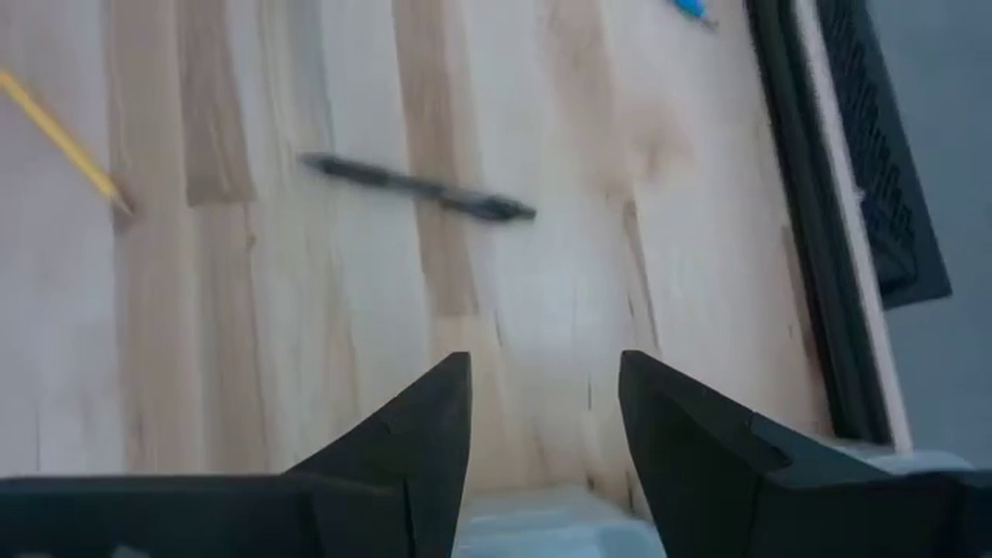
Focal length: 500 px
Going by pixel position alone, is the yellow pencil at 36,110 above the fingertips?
Yes.
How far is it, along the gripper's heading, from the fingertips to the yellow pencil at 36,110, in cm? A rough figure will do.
Roughly 21 cm.
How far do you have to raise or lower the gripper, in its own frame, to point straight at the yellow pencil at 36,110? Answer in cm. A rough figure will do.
It's 5 cm up in the gripper's frame.
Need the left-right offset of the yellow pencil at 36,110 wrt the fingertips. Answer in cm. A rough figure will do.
28 cm left, more or less.
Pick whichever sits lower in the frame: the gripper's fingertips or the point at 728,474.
In the frame, the point at 728,474 appears lower than the gripper's fingertips.
